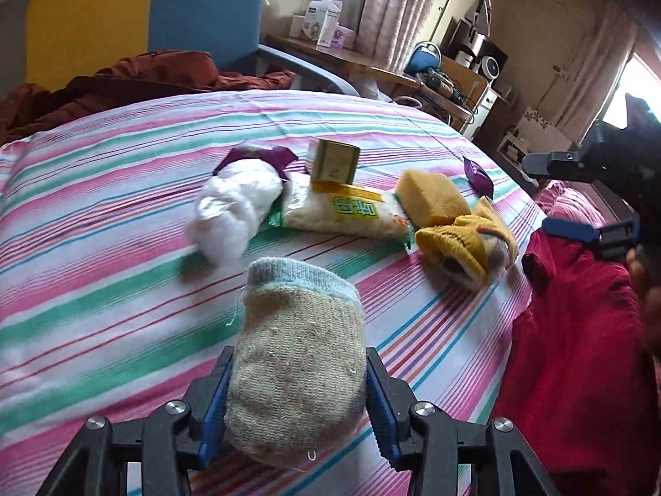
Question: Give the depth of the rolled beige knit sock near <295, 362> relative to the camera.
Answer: approximately 9.3 cm

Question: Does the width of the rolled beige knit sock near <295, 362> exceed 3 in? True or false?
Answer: false

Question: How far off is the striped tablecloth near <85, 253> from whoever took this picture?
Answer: approximately 13.7 cm

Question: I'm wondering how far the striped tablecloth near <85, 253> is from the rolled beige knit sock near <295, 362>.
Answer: approximately 14.4 cm

